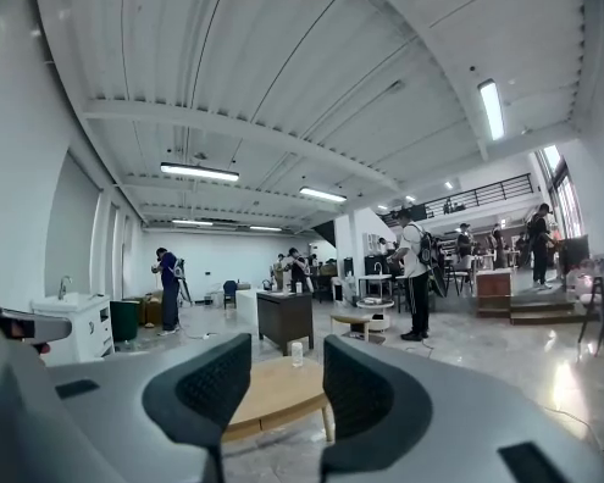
1. Give the depth of the point at 378,179 relative to the camera. Report lengths in m.
3.44
2. Say the depth of the point at 352,292. Report lengths in m.
4.78
3. Give a pixel on any table, and its distance along the optical axis in m. (Use 'none' if it's out of view.)
278,389, 0.80 m
